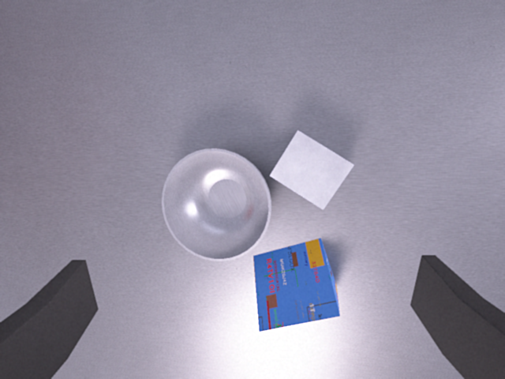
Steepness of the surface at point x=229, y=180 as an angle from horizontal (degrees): 4
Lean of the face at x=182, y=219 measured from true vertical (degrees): 26
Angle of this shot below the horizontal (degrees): 75
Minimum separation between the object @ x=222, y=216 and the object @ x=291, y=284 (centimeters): 3.8
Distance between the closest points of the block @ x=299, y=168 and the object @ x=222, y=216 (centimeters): 0.8
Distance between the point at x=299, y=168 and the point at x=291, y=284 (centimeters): 14.9
